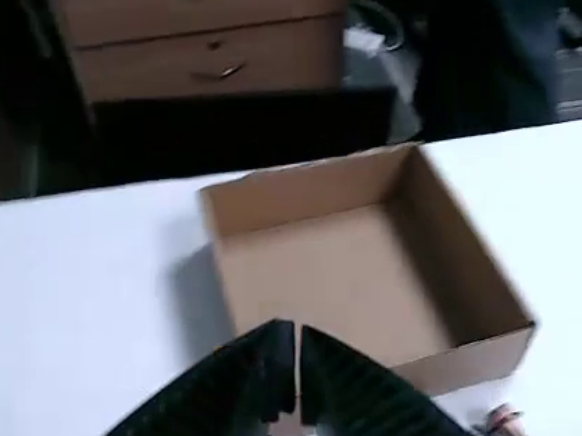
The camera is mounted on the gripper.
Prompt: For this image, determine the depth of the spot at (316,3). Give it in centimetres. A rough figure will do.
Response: About 117 cm

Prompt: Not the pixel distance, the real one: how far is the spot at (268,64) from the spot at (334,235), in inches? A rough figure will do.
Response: About 35 in

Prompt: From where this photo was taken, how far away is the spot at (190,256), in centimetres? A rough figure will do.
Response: About 42 cm

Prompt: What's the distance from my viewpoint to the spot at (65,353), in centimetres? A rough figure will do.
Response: About 37 cm

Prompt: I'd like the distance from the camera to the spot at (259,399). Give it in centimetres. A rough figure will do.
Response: About 12 cm

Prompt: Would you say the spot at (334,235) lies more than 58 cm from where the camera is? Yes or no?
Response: No

